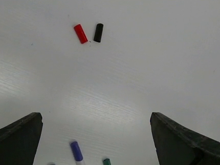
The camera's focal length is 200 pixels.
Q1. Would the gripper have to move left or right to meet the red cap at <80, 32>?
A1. The lateral correction needed for the red cap at <80, 32> is to the left.

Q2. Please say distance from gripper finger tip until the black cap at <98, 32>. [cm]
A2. The black cap at <98, 32> is located 22.7 cm from the end effector's fingertips.

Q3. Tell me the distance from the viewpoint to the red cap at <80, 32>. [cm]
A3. The red cap at <80, 32> sits 32.6 cm from the camera.

